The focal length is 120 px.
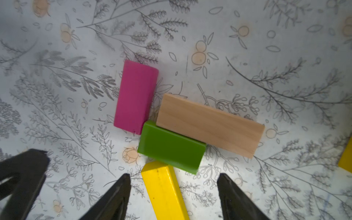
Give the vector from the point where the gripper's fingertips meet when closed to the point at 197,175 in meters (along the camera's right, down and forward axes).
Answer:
(0.024, 0.014, 0.036)

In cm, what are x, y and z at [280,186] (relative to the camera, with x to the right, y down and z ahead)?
(10.4, 7.0, 12.1)

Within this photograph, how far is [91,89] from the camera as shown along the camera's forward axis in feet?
0.43

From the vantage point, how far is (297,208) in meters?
0.12

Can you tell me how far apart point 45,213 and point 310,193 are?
314 mm

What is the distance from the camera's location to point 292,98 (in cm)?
10.8

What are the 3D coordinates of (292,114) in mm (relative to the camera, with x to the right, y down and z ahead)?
(105, 4, 110)

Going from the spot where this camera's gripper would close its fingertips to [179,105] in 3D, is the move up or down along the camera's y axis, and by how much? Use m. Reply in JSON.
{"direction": "up", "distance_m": 0.054}

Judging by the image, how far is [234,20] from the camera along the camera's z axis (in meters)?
0.10

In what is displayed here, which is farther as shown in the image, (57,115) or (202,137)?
(57,115)

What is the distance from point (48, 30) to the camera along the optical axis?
0.13 meters

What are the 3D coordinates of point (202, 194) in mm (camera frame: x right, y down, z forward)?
(30, 85, 133)

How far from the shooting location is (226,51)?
11.0 cm

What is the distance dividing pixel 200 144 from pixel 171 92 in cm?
5.3

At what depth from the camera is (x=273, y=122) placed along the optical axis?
0.11m

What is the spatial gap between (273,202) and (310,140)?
0.07m

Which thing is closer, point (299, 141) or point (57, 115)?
point (299, 141)

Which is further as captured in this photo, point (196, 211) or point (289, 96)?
point (196, 211)

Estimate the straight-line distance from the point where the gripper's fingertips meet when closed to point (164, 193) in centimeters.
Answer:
4.0

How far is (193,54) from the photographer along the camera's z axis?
0.373 ft

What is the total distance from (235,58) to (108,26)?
12.4cm

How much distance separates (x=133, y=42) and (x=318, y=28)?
0.512 feet

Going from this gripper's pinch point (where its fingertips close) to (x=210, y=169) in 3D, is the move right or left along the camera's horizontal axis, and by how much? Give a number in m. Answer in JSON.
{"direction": "right", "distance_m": 0.037}

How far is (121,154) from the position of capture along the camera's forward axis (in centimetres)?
13.9
